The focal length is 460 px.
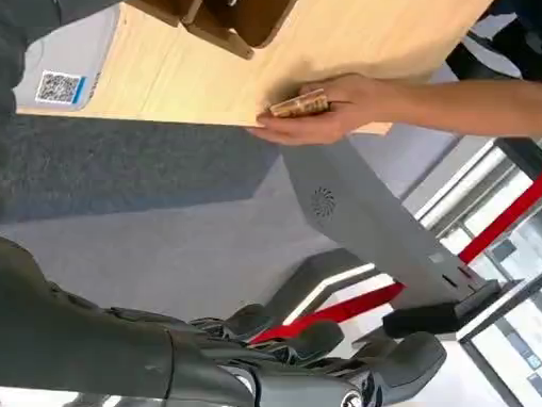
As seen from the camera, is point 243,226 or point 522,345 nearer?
point 243,226

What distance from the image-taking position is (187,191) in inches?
76.79

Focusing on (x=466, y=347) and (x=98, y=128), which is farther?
(x=466, y=347)

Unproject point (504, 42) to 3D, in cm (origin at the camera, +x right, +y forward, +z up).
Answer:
(57.3, 108.7, 39.7)

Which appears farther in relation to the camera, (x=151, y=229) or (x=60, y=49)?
(x=151, y=229)

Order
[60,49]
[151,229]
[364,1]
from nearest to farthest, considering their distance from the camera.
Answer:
[60,49]
[364,1]
[151,229]

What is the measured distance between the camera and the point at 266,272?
3217mm

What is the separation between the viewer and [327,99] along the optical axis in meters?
0.470

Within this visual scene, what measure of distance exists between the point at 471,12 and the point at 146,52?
1.301 feet

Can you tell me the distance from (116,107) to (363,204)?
3.372ft

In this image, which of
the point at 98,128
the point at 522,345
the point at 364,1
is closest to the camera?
the point at 364,1

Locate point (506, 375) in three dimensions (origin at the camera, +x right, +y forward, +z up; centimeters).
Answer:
(188.5, 347.1, -138.0)

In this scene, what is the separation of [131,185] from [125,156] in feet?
0.563

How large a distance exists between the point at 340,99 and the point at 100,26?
10.03 inches

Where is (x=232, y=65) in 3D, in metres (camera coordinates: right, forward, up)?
(-0.031, 0.398, 0.117)

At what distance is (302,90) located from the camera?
0.467 m

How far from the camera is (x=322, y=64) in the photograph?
45.7cm

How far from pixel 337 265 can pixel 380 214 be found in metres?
2.300

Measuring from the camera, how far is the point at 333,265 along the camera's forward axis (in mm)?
3539

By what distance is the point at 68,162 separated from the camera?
1.493m

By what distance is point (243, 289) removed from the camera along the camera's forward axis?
3.242 meters

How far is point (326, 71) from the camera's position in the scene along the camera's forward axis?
1.547ft

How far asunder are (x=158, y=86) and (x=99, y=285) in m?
1.954
